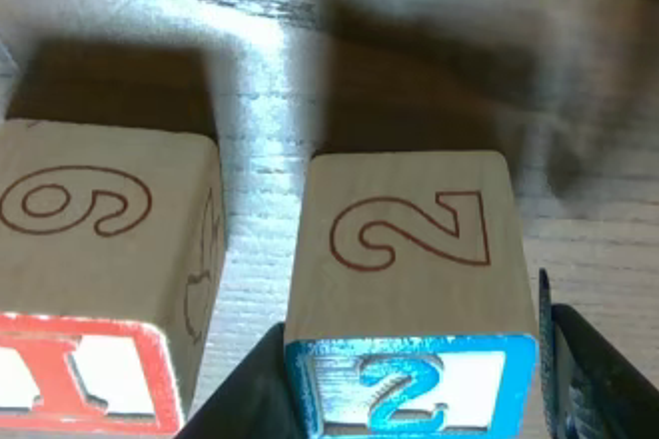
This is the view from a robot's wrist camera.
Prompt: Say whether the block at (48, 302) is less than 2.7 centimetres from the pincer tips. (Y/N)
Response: N

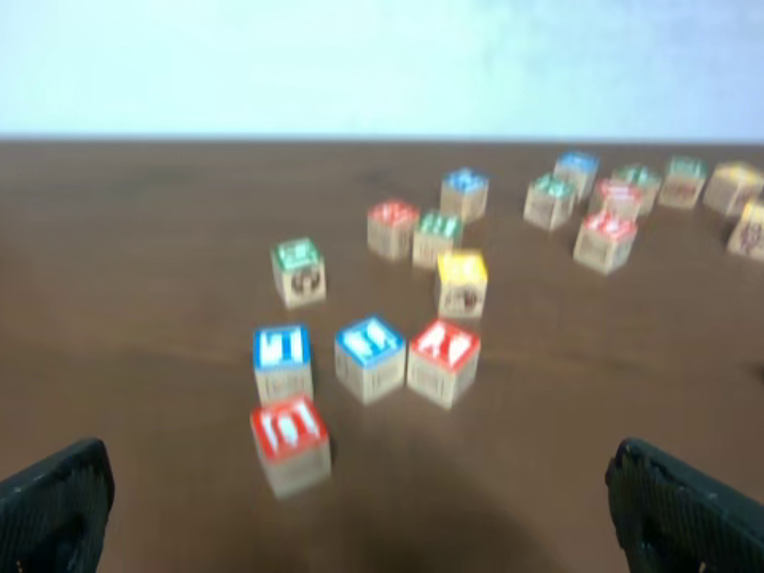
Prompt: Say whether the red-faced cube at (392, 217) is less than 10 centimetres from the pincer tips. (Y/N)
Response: N

